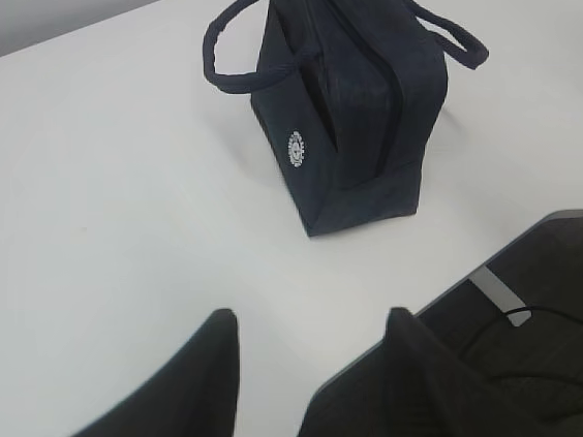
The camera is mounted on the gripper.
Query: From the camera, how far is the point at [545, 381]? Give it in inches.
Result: 46.4 inches
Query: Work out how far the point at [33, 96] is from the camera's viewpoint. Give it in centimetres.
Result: 63.0 centimetres
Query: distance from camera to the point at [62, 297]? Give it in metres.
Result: 0.486 metres
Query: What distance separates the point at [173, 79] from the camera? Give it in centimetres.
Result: 65.6 centimetres
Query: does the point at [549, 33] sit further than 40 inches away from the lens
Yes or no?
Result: no
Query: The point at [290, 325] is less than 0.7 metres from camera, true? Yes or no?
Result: yes
